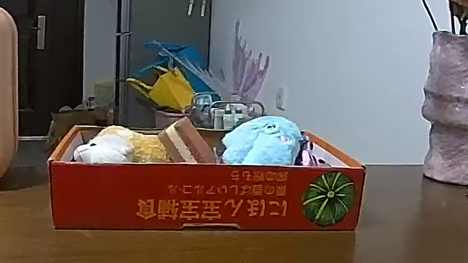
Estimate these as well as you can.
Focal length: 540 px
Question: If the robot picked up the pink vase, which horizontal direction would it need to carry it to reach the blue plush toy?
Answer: left

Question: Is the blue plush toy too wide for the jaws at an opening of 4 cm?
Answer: Yes

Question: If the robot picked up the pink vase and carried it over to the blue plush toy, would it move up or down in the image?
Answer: down

